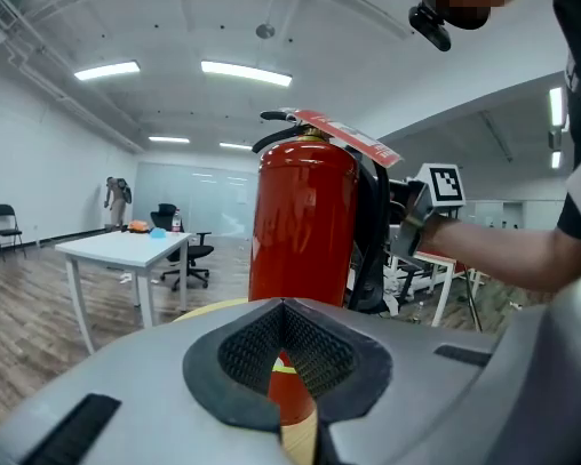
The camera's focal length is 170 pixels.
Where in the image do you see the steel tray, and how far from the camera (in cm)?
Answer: The camera can't see the steel tray from here.
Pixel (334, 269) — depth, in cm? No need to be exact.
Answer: I'd say 19 centimetres.
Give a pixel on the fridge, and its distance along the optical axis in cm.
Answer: I can't answer that: there isn't a fridge in the photo.
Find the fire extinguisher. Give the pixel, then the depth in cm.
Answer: (303, 223), 18 centimetres
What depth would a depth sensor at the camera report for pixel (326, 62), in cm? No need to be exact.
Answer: About 212 centimetres from the camera.
